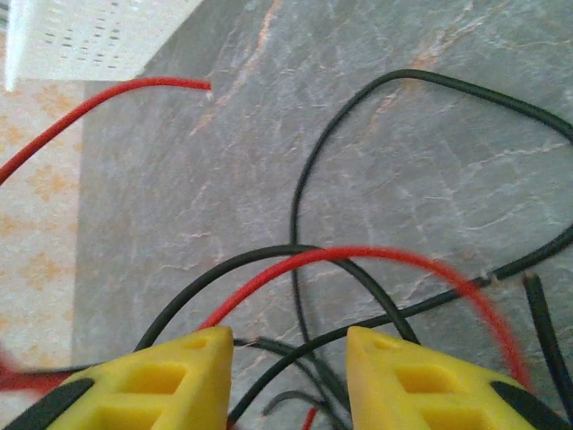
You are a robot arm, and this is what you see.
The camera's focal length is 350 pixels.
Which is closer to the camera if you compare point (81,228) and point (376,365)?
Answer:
point (376,365)
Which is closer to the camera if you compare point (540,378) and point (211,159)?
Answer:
point (540,378)
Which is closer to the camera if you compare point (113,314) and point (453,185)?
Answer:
point (453,185)
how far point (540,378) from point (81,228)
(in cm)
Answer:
54.9
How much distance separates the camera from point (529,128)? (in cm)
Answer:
10.5
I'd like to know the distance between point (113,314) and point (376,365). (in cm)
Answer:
37.5
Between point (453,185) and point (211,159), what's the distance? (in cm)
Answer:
16.8
